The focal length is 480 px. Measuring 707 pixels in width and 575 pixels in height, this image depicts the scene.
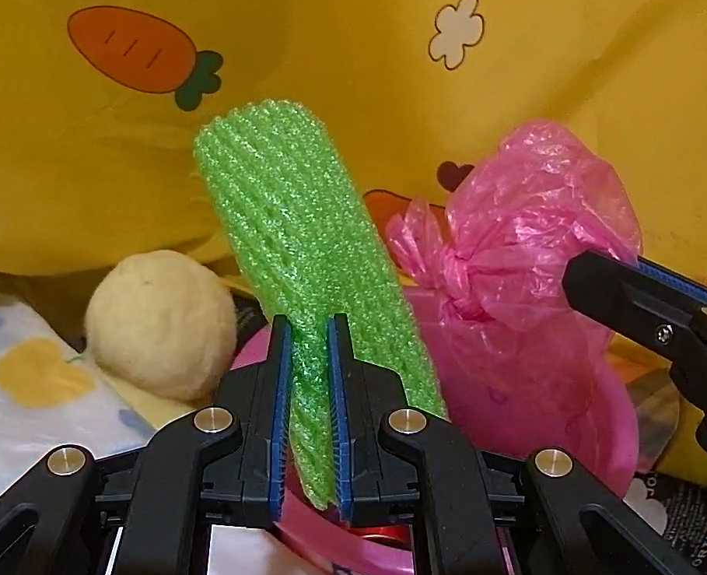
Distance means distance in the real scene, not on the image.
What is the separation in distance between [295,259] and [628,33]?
35.2 cm

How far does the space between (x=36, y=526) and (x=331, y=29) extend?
490 mm

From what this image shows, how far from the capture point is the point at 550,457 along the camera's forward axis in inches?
2.87

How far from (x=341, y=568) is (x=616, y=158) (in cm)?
36.6

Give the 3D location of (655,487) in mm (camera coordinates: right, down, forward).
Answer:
(274, 191, 338)

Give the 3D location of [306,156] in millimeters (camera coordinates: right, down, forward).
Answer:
(-14, -39, 138)

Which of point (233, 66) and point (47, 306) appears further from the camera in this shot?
point (233, 66)

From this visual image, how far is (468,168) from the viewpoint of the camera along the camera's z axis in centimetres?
40.9

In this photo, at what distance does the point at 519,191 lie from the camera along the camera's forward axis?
16.3 centimetres

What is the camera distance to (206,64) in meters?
0.43

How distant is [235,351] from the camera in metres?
0.44

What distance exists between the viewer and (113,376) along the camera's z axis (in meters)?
0.37

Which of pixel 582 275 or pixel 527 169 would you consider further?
pixel 527 169

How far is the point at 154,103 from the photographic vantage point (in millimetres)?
419

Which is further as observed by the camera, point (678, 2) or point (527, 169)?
point (678, 2)

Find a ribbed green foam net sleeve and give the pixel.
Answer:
[316,264]

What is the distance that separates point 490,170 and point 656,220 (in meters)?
0.28

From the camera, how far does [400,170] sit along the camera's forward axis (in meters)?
0.44
